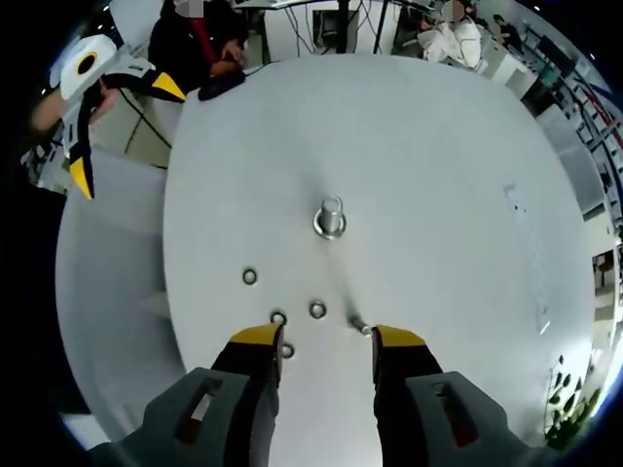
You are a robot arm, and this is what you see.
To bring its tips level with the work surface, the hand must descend 3in.
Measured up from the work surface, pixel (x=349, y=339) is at 0in.
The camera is 9in above the work surface.
